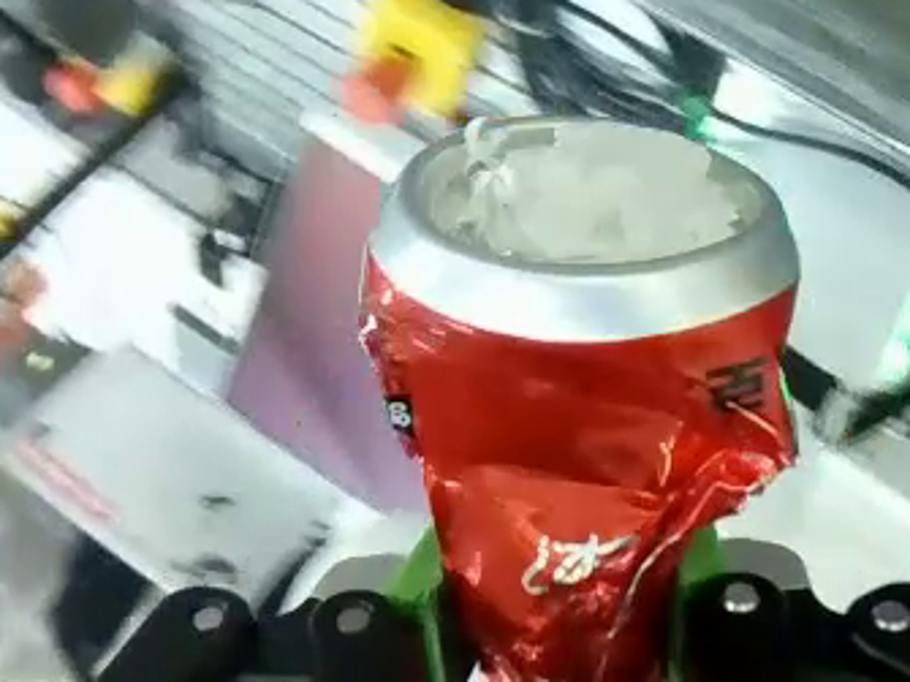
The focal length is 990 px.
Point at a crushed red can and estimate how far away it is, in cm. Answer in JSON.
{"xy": [577, 455], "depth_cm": 10.6}
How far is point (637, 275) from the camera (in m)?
0.10
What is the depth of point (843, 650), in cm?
9.8
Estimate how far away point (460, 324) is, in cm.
10.5
